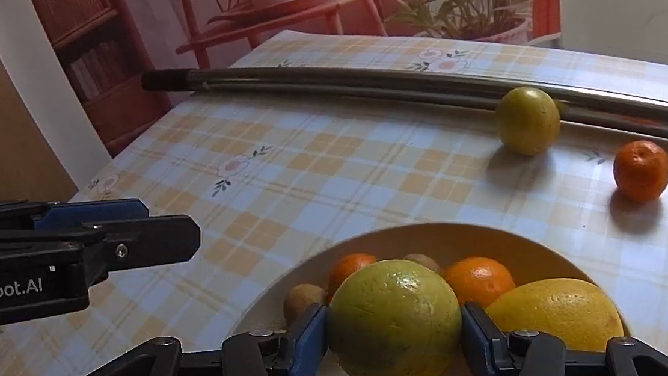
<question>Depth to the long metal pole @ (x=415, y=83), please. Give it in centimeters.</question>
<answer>approx. 37.9 cm</answer>
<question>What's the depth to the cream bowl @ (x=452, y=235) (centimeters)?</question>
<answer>approx. 24.0 cm</answer>
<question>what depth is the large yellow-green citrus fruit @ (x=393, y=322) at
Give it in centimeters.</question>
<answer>approx. 12.9 cm</answer>
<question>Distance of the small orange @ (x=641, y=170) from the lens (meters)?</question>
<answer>approx. 0.245 m</answer>
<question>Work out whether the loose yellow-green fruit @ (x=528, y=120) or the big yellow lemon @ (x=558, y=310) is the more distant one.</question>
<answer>the loose yellow-green fruit</answer>
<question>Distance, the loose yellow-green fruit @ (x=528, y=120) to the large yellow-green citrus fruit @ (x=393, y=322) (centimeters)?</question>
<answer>approx. 21.0 cm</answer>
